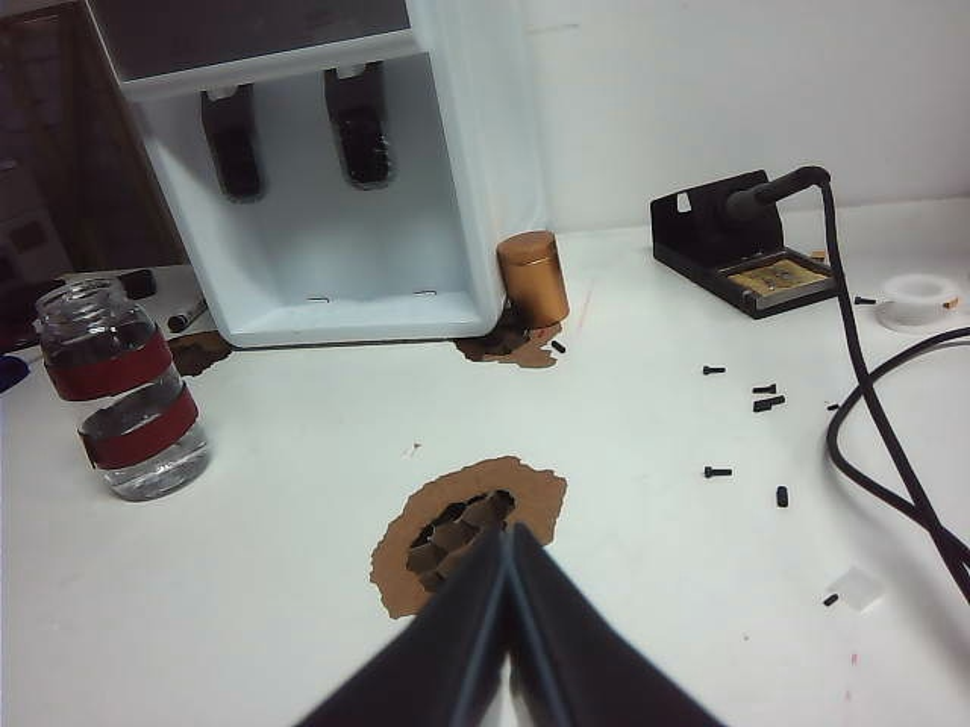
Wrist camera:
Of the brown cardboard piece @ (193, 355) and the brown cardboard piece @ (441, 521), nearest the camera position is the brown cardboard piece @ (441, 521).
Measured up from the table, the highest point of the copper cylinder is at 6.3cm.
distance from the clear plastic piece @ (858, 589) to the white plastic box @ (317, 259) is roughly 47.1cm
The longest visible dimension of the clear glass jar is 13.6cm.
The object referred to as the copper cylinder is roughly 7.5cm long.
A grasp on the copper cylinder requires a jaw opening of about 4.6cm.
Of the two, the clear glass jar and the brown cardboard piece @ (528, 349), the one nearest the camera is the clear glass jar.
